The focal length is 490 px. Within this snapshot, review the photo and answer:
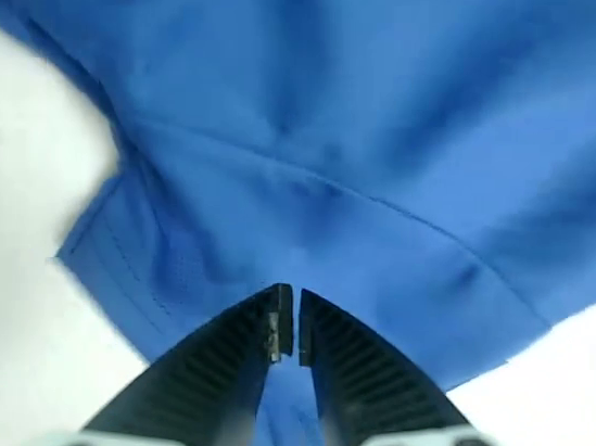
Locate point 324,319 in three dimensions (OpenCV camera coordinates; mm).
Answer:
(6, 23, 116)

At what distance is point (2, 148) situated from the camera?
14.1 centimetres

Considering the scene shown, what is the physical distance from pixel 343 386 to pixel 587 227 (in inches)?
3.92

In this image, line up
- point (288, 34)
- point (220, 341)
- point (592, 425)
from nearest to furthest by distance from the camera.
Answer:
point (220, 341) < point (288, 34) < point (592, 425)

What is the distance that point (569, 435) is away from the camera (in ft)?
0.562

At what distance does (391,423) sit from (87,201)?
0.356 ft

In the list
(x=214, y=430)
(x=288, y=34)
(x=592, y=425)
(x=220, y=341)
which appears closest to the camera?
(x=214, y=430)

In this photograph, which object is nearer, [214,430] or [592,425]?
[214,430]

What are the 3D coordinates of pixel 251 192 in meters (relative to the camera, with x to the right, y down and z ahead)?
(-0.013, -0.009, 0.142)

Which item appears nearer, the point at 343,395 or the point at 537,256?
the point at 343,395

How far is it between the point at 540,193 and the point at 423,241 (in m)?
0.037

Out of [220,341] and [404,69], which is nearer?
[220,341]

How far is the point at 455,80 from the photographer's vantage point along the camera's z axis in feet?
0.435

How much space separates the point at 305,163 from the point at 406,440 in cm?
8.4

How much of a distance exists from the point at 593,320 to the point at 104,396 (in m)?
0.164

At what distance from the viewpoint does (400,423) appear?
8.1cm

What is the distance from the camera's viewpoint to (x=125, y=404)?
86 mm

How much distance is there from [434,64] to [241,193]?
6.4cm

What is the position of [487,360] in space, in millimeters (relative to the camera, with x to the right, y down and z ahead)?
(64, 46, 162)

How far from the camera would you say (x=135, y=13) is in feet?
0.408

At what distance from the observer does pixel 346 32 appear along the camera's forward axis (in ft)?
0.416

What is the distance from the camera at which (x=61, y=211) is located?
0.482 feet

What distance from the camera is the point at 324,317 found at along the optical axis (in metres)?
0.116
